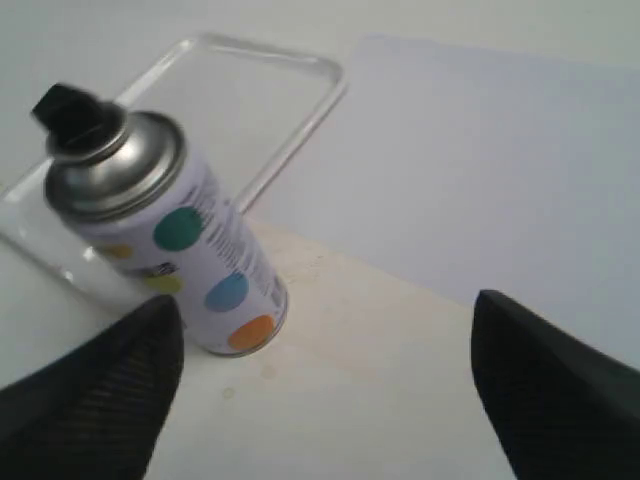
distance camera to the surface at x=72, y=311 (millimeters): 308
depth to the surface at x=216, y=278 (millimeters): 216
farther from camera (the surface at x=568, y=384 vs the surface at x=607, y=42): surface at x=607, y=42
